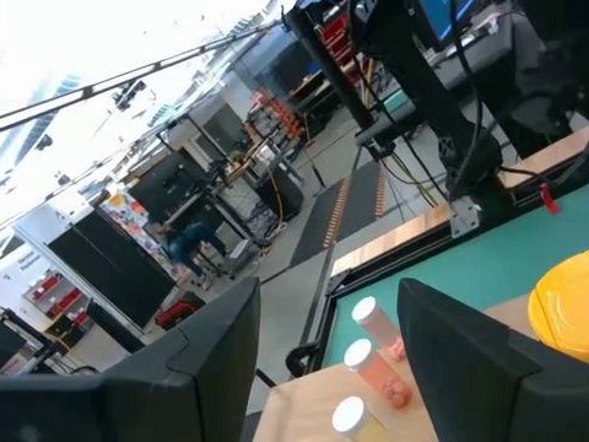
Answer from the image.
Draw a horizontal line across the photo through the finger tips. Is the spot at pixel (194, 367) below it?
Yes.

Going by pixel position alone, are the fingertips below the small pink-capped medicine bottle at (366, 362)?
No.

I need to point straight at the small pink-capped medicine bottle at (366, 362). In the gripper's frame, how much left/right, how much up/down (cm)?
It's 4.6 cm to the right and 15.4 cm down.

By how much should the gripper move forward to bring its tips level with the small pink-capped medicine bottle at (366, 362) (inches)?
About 6.3 in.

